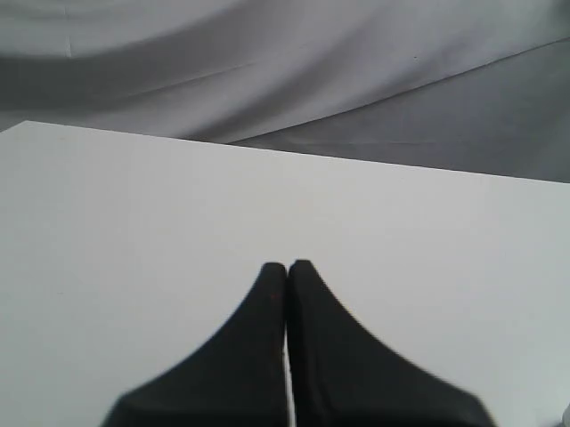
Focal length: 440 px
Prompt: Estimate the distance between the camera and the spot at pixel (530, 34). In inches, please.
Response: 41.8 inches

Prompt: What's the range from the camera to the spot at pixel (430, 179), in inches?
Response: 25.5 inches

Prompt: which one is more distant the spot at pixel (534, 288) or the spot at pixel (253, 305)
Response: The spot at pixel (534, 288)

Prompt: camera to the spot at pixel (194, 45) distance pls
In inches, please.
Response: 43.3 inches

